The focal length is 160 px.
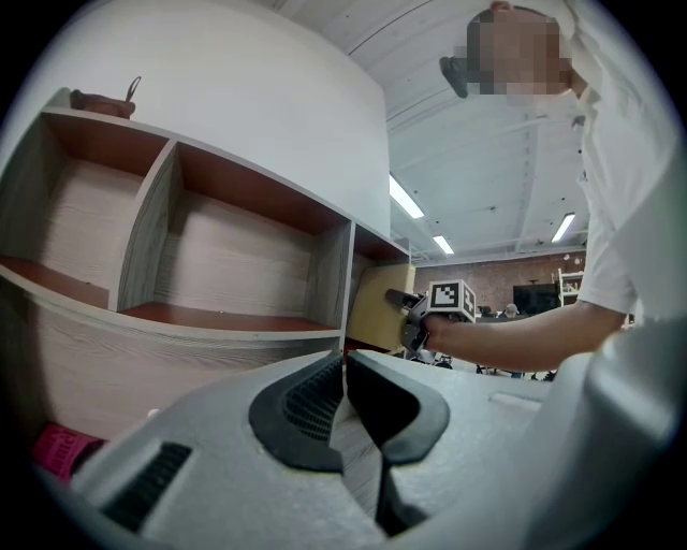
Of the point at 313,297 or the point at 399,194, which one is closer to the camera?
the point at 313,297

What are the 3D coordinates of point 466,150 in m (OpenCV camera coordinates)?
(1.453, -1.441, 1.378)

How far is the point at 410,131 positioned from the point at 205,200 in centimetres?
201.3

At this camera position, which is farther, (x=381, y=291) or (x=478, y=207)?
(x=478, y=207)

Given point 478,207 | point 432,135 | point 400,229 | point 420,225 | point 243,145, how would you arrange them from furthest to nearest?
point 400,229, point 420,225, point 478,207, point 432,135, point 243,145

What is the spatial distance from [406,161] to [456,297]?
85.63 inches

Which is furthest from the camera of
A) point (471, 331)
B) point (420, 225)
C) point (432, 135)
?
point (420, 225)

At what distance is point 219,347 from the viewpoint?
0.239 m

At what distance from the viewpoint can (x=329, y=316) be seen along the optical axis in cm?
29.8

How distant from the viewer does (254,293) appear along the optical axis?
11.68 inches

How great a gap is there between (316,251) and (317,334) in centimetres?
19.8

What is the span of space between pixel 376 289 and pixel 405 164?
5.819 feet

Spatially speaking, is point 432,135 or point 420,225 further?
point 420,225

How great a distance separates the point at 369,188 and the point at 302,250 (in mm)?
407

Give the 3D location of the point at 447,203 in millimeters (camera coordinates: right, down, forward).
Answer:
(1788, -1190, 2415)

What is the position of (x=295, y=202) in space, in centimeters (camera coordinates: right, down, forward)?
(-8.4, -12.1, 26.3)

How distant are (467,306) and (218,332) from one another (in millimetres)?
382

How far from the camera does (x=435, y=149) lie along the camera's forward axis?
149.4 cm

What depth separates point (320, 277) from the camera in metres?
0.339

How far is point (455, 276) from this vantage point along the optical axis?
4231 millimetres

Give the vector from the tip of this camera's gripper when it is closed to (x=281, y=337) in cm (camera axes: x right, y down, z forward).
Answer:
(-9.0, 3.3, 8.7)

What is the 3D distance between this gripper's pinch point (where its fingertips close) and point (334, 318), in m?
0.181

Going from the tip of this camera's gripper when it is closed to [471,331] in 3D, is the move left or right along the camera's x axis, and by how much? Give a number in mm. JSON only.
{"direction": "right", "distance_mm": 209}

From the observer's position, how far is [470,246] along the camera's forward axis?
3.738 metres

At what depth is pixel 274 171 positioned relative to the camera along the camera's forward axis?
0.332 m

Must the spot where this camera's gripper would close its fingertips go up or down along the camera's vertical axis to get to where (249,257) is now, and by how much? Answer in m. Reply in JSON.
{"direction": "up", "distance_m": 0.083}

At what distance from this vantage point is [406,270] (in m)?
0.419
